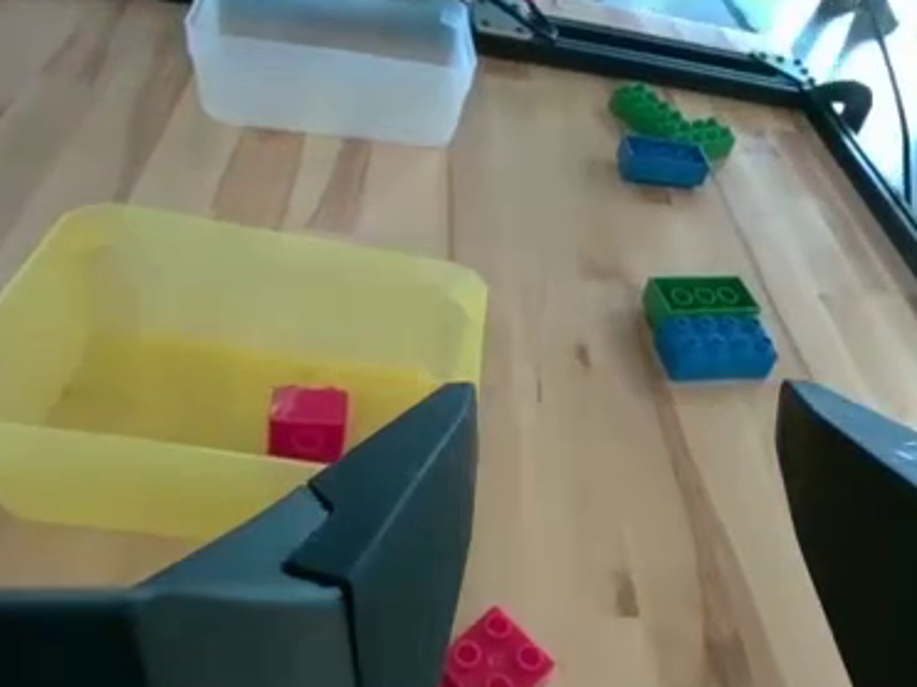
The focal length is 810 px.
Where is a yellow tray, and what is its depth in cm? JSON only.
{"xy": [166, 315], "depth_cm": 38.4}
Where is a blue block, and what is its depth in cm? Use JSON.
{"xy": [715, 347], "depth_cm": 45.4}
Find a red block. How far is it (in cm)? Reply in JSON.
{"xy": [310, 408], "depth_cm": 33.8}
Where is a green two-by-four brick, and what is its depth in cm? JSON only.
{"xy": [688, 295], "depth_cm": 48.2}
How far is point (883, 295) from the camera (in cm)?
57.5
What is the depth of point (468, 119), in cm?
62.6
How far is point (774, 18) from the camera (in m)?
3.37
